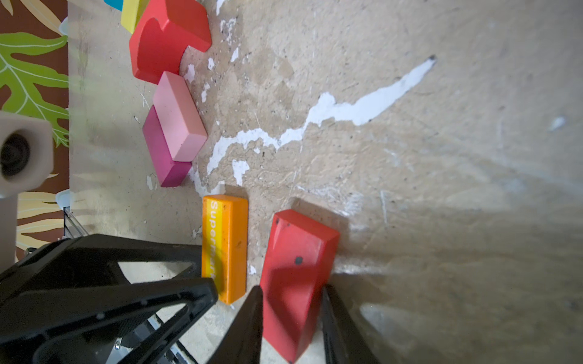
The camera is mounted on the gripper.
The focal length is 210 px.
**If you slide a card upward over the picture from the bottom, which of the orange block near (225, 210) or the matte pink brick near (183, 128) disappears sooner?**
The orange block

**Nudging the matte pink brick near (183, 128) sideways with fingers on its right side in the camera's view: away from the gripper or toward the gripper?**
Away from the gripper

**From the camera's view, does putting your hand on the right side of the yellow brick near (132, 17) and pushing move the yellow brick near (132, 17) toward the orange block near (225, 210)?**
No

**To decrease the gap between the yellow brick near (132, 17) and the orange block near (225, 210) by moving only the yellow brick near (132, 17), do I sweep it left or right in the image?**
Right

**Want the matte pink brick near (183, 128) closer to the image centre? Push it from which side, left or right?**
Left

